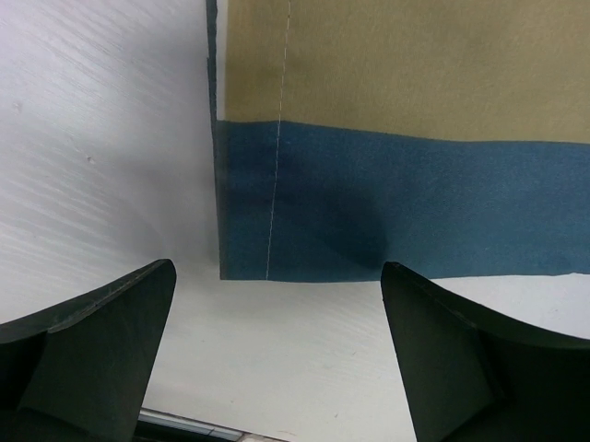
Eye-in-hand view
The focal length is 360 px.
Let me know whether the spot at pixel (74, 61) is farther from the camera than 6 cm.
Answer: Yes
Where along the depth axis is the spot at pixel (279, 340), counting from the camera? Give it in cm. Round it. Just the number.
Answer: 19
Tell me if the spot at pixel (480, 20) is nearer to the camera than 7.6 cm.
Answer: No
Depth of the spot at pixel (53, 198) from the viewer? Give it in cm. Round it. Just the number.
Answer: 13
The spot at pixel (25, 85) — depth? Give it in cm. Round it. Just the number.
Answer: 11
